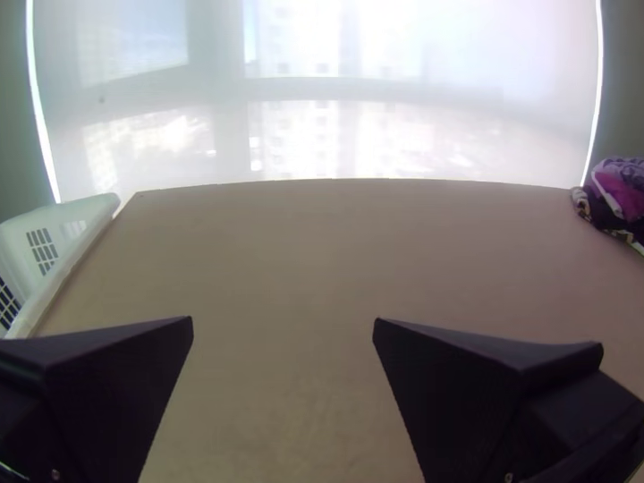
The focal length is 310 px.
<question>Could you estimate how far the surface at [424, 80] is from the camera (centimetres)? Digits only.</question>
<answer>67.9</answer>
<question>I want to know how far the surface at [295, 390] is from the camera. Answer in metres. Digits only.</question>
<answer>0.211</answer>
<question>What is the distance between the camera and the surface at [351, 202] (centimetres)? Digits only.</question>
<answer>49.1</answer>
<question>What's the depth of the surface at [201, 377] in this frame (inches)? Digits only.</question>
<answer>8.3</answer>
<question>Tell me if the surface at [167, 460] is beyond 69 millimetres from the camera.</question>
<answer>yes</answer>
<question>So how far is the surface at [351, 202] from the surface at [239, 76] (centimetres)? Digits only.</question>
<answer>41.8</answer>
